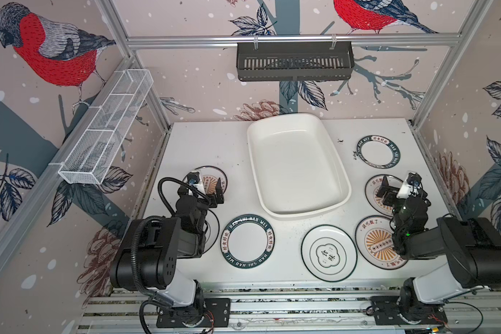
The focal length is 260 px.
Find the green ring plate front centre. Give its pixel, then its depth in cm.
(247, 241), 88.2 cm
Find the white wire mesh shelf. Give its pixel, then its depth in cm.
(89, 162), 70.9 cm
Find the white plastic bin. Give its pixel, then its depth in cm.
(298, 166), 108.0 cm
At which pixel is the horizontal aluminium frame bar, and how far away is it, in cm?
(235, 42), 93.0 cm
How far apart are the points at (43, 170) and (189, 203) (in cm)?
34.3
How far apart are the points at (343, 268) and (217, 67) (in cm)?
86.3
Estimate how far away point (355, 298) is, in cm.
78.1
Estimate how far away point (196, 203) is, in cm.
71.9
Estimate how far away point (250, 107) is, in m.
1.215
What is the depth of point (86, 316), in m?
0.759
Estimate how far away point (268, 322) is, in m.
0.736
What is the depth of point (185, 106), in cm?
120.5
